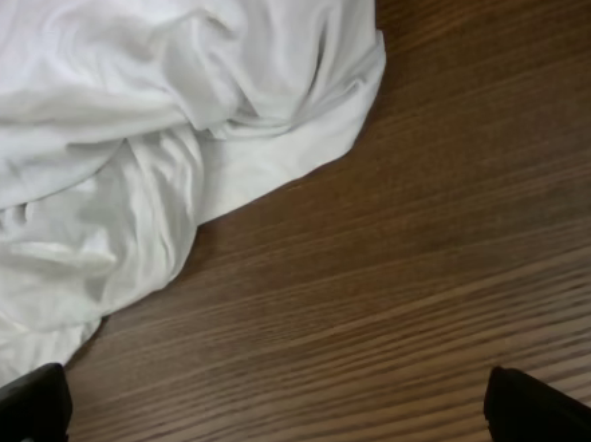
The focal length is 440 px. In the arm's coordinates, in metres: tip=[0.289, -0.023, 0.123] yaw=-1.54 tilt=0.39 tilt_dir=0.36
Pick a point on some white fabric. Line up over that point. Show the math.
White fabric: at (86, 114)
Where the gripper would land: (321, 278)
Error right in the picture ~ -0.132 m
Error up in the picture ~ 0.088 m
Picture right, in the arm's axes = (cos(yaw), sin(yaw)) = (cos(-1.54), sin(-1.54)) = (0.031, -1.000)
Picture up, in the arm's axes = (-sin(yaw), cos(yaw)) = (1.000, 0.031)
Move = error right * picture right + error up * picture up = -0.132 * (0.031, -1.000) + 0.088 * (1.000, 0.031) = (0.084, 0.135) m
New position = tip + move = (0.289, -0.023) + (0.084, 0.135) = (0.373, 0.112) m
Distance to move = sqrt(0.084**2 + 0.135**2) = 0.159 m
Lined up to begin with (within 0.02 m)? 0.159 >= 0.02, so no
